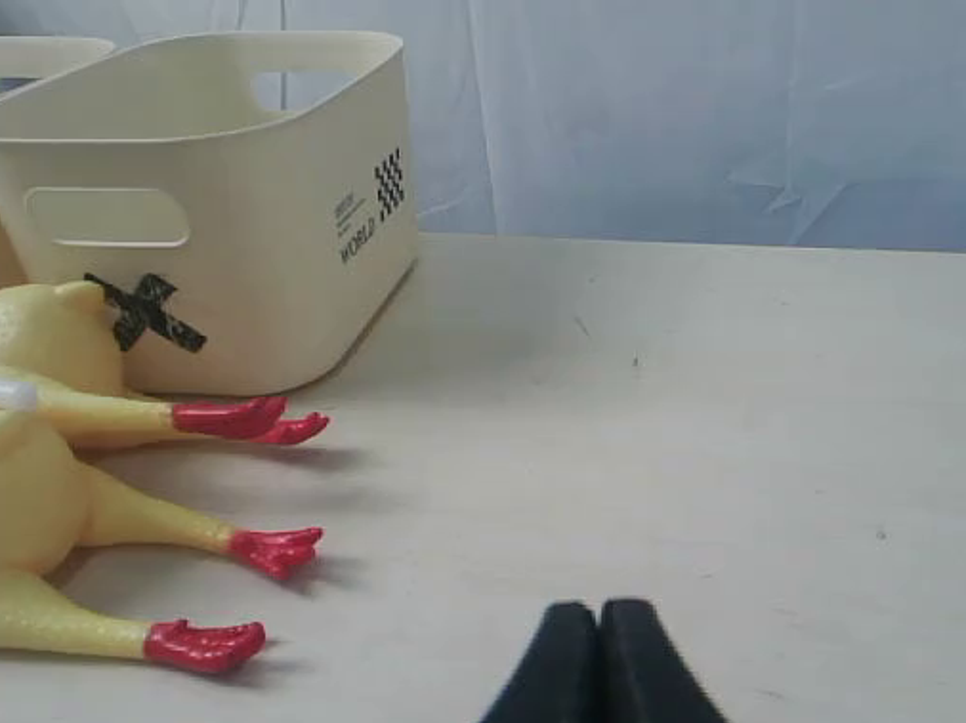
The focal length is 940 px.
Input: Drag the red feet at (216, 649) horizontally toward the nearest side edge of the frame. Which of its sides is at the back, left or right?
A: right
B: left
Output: A
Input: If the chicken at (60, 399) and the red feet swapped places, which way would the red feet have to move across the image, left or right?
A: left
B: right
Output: A
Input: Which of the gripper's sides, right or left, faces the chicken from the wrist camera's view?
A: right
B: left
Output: B
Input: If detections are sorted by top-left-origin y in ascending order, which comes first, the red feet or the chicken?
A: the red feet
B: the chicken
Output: B
